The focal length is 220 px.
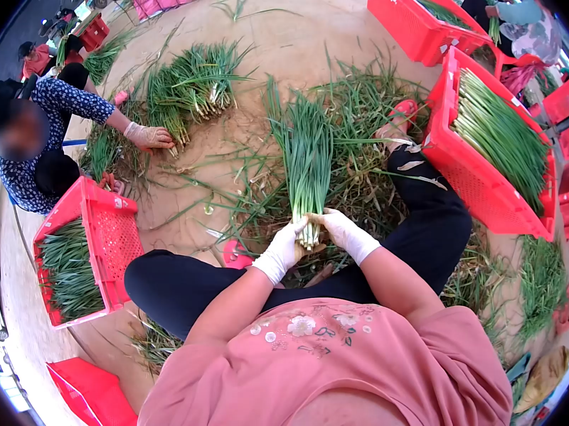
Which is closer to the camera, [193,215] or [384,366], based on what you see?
[384,366]

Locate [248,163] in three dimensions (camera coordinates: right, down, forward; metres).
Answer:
(-0.122, -0.167, 0.713)

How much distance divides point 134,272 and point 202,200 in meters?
0.382

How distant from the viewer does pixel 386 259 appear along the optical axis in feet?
1.192

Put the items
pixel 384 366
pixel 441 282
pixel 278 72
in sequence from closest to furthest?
1. pixel 384 366
2. pixel 441 282
3. pixel 278 72

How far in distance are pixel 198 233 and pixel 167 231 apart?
0.133 m

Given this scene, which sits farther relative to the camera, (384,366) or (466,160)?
(466,160)

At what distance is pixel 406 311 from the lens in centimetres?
29.6

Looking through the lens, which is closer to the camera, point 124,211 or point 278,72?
point 124,211

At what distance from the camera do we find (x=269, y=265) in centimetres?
41.1

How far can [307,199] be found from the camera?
20.90 inches

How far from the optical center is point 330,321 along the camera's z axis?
24.5cm

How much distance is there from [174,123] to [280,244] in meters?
0.670

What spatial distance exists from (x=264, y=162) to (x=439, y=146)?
540 millimetres

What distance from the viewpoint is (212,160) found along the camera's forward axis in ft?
2.411

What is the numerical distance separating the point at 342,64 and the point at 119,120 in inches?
35.50

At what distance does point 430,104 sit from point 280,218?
2.412ft

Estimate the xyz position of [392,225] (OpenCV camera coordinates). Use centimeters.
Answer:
(33.4, 3.9, 61.9)

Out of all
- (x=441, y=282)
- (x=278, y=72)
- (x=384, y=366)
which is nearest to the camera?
(x=384, y=366)

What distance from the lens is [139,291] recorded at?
0.371m

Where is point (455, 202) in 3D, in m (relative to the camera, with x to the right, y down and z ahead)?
(0.371, -0.022, 0.367)

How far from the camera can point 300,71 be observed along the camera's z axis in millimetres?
744

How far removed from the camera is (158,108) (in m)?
0.747
